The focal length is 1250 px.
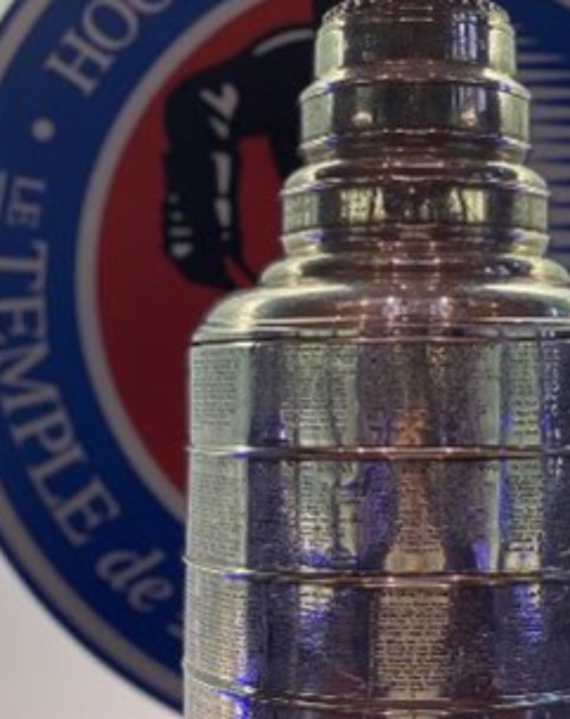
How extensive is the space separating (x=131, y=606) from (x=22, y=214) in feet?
1.82

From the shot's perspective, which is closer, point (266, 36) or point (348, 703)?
point (348, 703)

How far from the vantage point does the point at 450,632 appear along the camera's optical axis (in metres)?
0.92

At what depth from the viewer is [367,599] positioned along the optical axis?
92 cm

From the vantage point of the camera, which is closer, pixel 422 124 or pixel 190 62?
pixel 422 124

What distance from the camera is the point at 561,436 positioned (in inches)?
37.0

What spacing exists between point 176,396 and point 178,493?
0.43 feet

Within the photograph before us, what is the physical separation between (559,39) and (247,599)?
1.02 m

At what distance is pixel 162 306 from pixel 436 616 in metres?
0.90

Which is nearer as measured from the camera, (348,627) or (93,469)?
(348,627)

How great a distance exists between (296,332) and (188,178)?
83 cm

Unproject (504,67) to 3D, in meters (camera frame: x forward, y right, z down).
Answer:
(1.05, 0.19, -0.25)

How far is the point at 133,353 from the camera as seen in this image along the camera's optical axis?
1740 millimetres

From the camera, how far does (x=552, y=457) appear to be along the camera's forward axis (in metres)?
0.94

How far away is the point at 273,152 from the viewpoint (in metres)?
1.72

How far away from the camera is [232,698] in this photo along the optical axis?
997 millimetres

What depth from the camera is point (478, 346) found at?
3.01ft

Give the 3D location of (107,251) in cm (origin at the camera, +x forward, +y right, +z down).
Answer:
(173, -24, -15)

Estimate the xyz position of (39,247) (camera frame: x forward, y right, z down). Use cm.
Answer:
(174, -33, -15)

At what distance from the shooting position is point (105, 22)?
1746 mm

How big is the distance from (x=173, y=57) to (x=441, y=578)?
1.05 meters
